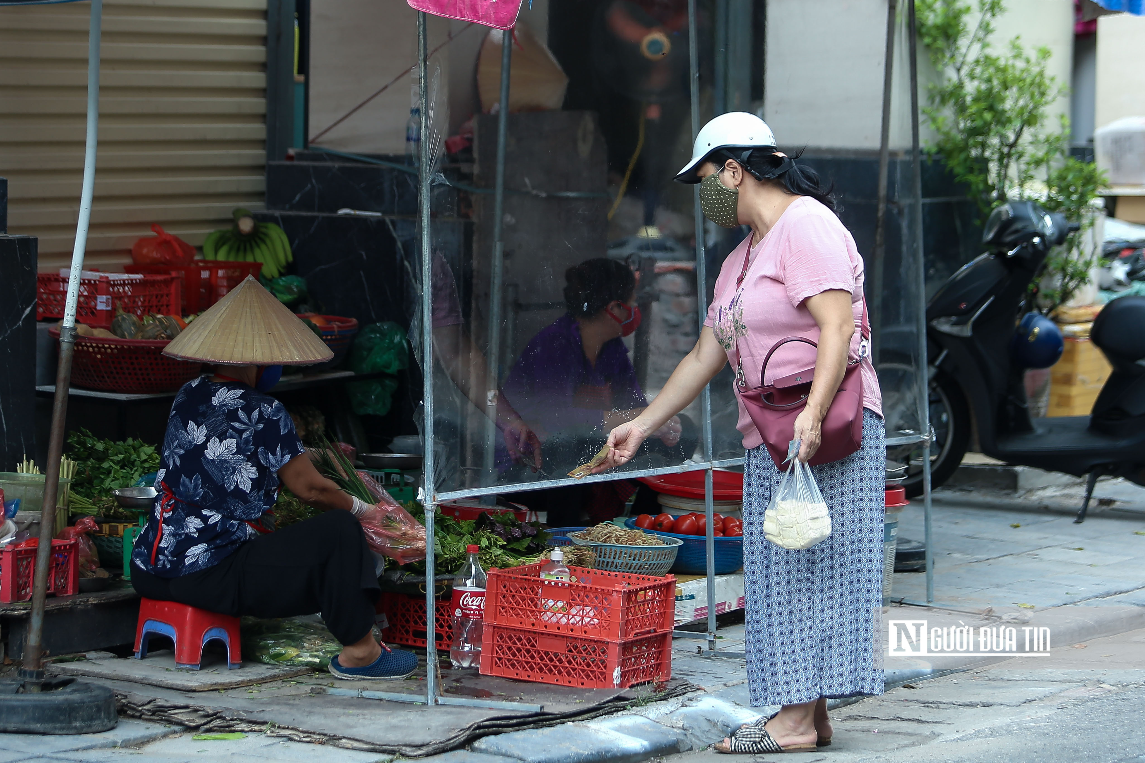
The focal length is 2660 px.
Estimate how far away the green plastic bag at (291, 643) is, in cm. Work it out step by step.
Endpoints: (240, 636), (342, 648)
Actual size ~ 37.4 cm
Apparent size = sqrt((342 - 240)**2 + (648 - 636)**2) = 103 px
Depth = focal length * actual size / apparent size = 2660 * 37.4 / 103 = 965.9 cm
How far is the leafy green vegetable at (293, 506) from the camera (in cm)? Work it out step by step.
Endpoints: (281, 490), (319, 514)
Actual size ~ 18.1 cm
Apparent size = sqrt((319 - 281)**2 + (514 - 490)**2) = 45 px
Depth = focal length * actual size / apparent size = 2660 * 18.1 / 45 = 1069.9 cm
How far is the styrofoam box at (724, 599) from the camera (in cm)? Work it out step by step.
Endpoints: (674, 605), (744, 585)
Actual size ~ 30.0 cm
Apparent size = sqrt((744 - 674)**2 + (605 - 585)**2) = 73 px
Depth = focal length * actual size / apparent size = 2660 * 30.0 / 73 = 1093.2 cm
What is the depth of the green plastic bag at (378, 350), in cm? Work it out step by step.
Endpoints: (350, 350), (408, 350)
Actual size ~ 30.4 cm
Apparent size = 408 - 350 = 58 px
Depth = focal length * actual size / apparent size = 2660 * 30.4 / 58 = 1394.2 cm
